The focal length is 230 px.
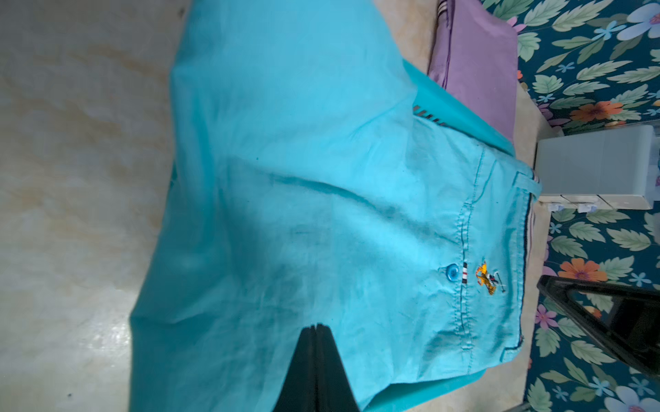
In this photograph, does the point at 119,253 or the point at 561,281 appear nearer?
the point at 119,253

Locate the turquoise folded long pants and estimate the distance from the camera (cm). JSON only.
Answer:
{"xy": [322, 179], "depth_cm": 13.4}

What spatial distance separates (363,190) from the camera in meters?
0.154

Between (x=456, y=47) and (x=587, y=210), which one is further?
(x=587, y=210)

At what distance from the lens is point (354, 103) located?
0.127 metres

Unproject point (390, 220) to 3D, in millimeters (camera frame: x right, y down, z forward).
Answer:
(49, 9, 164)

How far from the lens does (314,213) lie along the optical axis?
13.1cm

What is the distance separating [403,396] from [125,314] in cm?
23.0

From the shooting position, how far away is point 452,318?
0.203 meters

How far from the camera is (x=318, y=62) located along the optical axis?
11.0 cm

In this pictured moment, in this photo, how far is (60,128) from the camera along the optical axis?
6.21 inches

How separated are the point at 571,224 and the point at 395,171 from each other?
847 millimetres

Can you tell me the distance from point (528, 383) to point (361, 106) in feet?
3.155

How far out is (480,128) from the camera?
0.234m

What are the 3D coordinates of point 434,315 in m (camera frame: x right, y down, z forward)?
(0.095, 0.086, 0.194)

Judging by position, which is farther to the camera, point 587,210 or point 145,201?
point 587,210

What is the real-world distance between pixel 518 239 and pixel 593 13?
454mm

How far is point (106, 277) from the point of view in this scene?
6.81 inches
